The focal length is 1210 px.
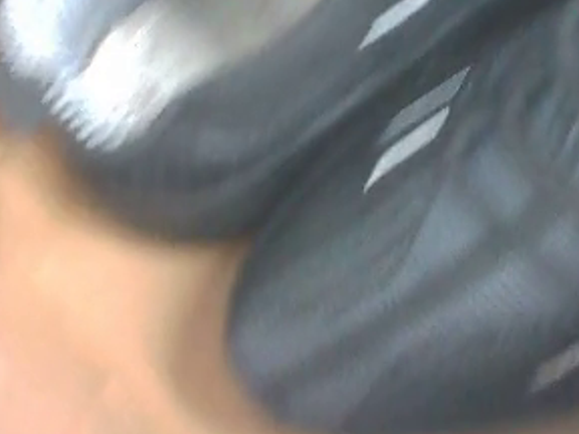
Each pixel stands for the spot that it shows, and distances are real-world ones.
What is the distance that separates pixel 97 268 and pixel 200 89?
0.10 metres

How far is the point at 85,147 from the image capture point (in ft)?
1.10

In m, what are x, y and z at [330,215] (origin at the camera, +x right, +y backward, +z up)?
(0.011, -0.330, 0.000)

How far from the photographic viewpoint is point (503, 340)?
0.986 ft

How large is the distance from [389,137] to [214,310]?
9.4 centimetres

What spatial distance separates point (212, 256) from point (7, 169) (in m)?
0.08

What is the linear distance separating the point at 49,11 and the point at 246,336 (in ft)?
0.34

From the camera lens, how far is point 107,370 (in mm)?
393

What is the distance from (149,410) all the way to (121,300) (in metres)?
0.04

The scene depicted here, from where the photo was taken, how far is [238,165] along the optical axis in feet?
1.12

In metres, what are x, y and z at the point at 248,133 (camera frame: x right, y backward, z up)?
(-0.011, -0.330, 0.023)

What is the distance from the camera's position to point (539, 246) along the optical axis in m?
0.29

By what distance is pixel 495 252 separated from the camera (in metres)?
0.29

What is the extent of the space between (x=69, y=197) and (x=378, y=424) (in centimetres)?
14.2

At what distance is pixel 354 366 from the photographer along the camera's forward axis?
31.8 centimetres

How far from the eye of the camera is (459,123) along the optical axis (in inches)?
12.06

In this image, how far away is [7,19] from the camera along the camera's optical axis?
0.32m

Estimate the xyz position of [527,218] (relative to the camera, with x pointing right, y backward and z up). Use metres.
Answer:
(0.057, -0.290, 0.000)
